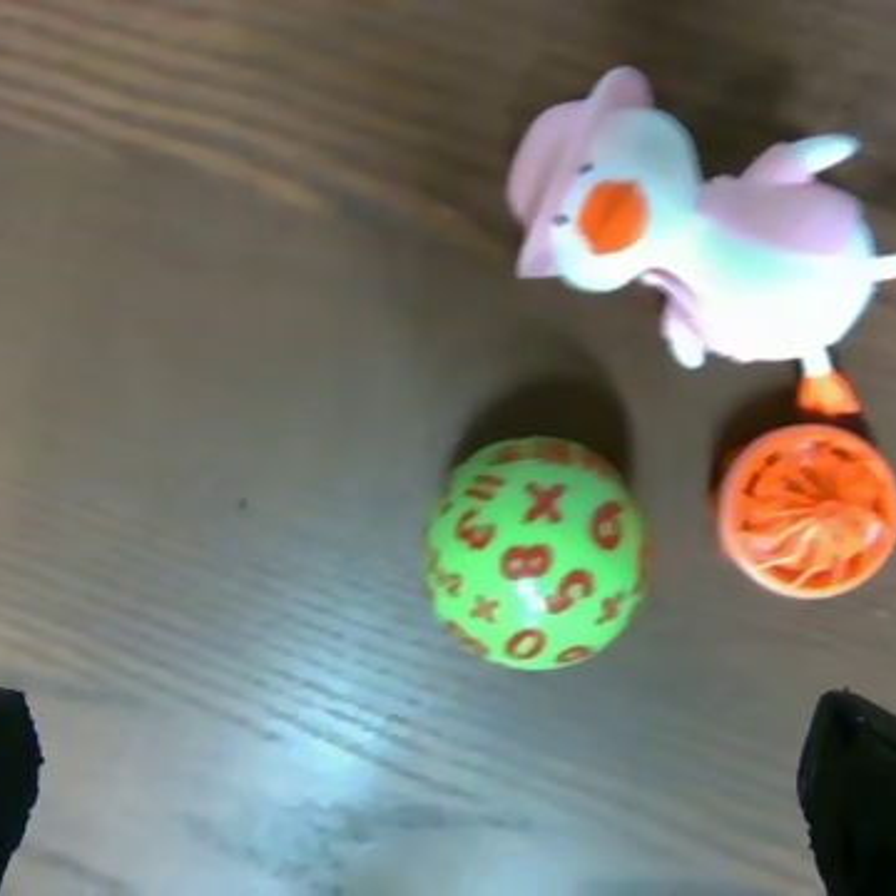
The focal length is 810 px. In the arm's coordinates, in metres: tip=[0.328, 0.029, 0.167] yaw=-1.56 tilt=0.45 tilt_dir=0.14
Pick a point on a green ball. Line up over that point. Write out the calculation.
Green ball: pixel (536, 548)
Where the gripper would land: (429, 567)
Gap right in the picture ≈ 0.028 m
Gap up in the picture ≈ 0.008 m
Picture right, in the arm's axes = (cos(yaw), sin(yaw)) = (cos(-1.56), sin(-1.56)) = (0.011, -1.000)
Picture up, in the arm's axes = (-sin(yaw), cos(yaw)) = (1.000, 0.011)
Move = gap right * picture right + gap up * picture up = 0.028 * (0.011, -1.000) + 0.008 * (1.000, 0.011) = (0.008, -0.028) m
New position = tip + move = (0.328, 0.029) + (0.008, -0.028) = (0.336, 0.001) m
Distance to move = sqrt(0.008^2 + (-0.028)^2) = 0.029 m
Lined up to begin with (within 0.02 m)? 0.029 >= 0.02, so no
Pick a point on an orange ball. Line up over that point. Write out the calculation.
Orange ball: pixel (807, 508)
Where the gripper would land: (429, 567)
Gap right in the picture ≈ 0.110 m
Gap up in the picture ≈ 0.015 m
Picture right, in the arm's axes = (cos(yaw), sin(yaw)) = (cos(-1.56), sin(-1.56)) = (0.011, -1.000)
Picture up, in the arm's axes = (-sin(yaw), cos(yaw)) = (1.000, 0.011)
Move = gap right * picture right + gap up * picture up = 0.110 * (0.011, -1.000) + 0.015 * (1.000, 0.011) = (0.016, -0.110) m
New position = tip + move = (0.328, 0.029) + (0.016, -0.110) = (0.344, -0.081) m
Distance to move = sqrt(0.016^2 + (-0.110)^2) = 0.111 m
Lined up to begin with (within 0.02 m)? 0.111 >= 0.02, so no
